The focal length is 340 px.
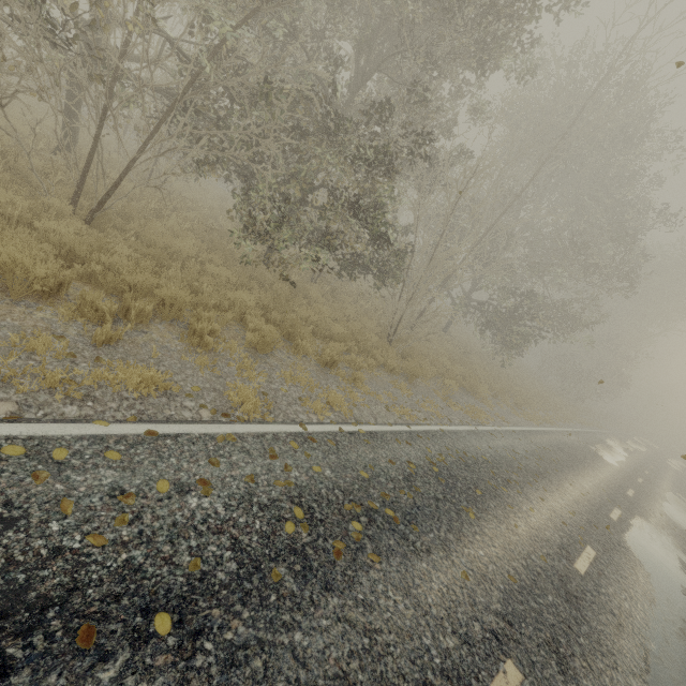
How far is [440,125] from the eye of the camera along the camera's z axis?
43.2 ft

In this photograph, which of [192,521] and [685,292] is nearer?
[192,521]

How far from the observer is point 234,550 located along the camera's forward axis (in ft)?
10.2

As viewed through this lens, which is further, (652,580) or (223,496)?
(652,580)

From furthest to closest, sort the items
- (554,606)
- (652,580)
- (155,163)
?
(155,163) → (652,580) → (554,606)

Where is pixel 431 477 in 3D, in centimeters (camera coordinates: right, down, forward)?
(159, 242, 618)

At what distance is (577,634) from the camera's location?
4629mm

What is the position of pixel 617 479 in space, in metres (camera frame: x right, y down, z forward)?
(11.59, 5.76, 14.45)

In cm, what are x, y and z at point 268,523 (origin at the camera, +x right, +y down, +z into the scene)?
(-77, 186, 354)

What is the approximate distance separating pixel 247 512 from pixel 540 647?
385cm

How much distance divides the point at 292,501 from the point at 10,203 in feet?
24.6

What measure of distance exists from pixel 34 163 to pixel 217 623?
1186 cm

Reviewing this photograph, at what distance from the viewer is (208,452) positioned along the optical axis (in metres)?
3.96

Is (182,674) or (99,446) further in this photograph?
(99,446)

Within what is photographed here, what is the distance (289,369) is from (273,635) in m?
4.96

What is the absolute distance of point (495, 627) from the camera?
3.95 meters

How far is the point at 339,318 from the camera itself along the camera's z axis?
42.3 feet

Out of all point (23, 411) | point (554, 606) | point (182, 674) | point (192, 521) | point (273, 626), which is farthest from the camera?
point (554, 606)

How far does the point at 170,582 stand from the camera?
262 centimetres

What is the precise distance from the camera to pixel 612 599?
19.4ft

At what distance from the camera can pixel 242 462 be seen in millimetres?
4102

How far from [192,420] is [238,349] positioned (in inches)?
97.9
